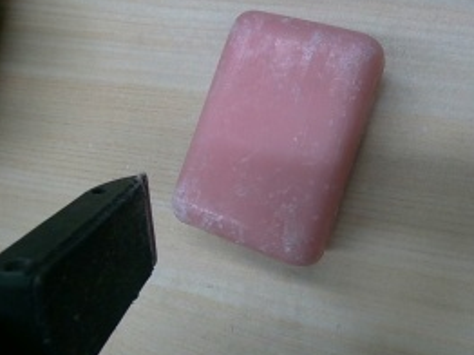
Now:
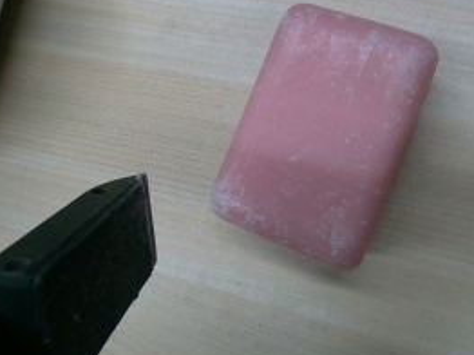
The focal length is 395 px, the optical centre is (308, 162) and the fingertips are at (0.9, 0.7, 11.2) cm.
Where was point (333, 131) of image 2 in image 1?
[281, 131]
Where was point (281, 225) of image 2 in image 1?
[236, 225]
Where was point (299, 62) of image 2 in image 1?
[247, 67]
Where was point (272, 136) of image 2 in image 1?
[225, 139]
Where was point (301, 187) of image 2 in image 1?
[253, 187]
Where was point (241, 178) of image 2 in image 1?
[197, 181]
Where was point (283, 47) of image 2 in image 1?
[232, 54]
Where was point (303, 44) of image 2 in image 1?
[250, 49]
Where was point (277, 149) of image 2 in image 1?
[230, 151]
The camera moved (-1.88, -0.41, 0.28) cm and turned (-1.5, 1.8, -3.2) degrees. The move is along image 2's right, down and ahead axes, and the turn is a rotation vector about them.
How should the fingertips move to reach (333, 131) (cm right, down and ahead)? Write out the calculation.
Same point in image 1: (281, 131)
Lens distortion: small
Corrected for the turn = (281, 131) rotated by (1.5, -1.8, 3.2) degrees = (270, 119)
Disparity in x = 270 - 333 = -63 px
Pixels from centre = 270 - 308 = -38 px
Depth = (focal length * move right - pixels from centre * move ahead) / disparity = (395 * (-1.88) - (-38) * 0.28) / (-63) = (-742.6 - (-10.64)) / (-63) = -731.96 / (-63) = 11.6 cm
Right of the camera = (x - centre x) * depth / focal length = (333 - 308) * 11.6 / 395 = 0.7 cm
Down from the camera = (y - centre y) * depth / focal length = (131 - 162) * 11.6 / 395 = -0.9 cm
Offset = (right, down, depth) - fingertips = (0.7, -0.9, 11.6) - (0.9, 0.7, 11.2) = (-0.2, -1.6, 0.4) cm
Between the fingers? maybe
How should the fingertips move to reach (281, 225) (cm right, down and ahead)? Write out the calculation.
Same point in image 1: (236, 225)
Lens distortion: small
Corrected for the turn = (236, 225) rotated by (1.5, -1.8, 3.2) degrees = (220, 210)
Disparity in x = 220 - 281 = -61 px
Pixels from centre = 220 - 308 = -88 px
Depth = (focal length * move right - pixels from centre * move ahead) / disparity = (395 * (-1.88) - (-88) * 0.28) / (-61) = (-742.6 - (-24.64)) / (-61) = -717.96 / (-61) = 11.8 cm
Right of the camera = (x - centre x) * depth / focal length = (281 - 308) * 11.8 / 395 = -0.8 cm
Down from the camera = (y - centre y) * depth / focal length = (225 - 162) * 11.8 / 395 = 1.9 cm
Offset = (right, down, depth) - fingertips = (-0.8, 1.9, 11.8) - (0.9, 0.7, 11.2) = (-1.7, 1.2, 0.6) cm
Between the fingers? maybe
